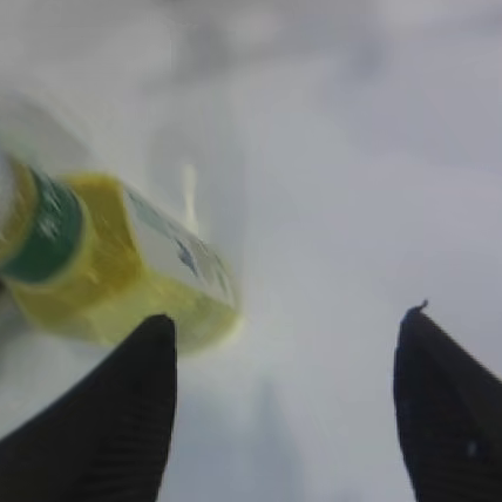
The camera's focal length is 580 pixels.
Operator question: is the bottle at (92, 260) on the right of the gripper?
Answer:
No
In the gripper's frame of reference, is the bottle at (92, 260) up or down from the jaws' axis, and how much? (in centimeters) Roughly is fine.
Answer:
3 centimeters down
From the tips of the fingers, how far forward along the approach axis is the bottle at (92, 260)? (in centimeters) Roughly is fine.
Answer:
10 centimeters
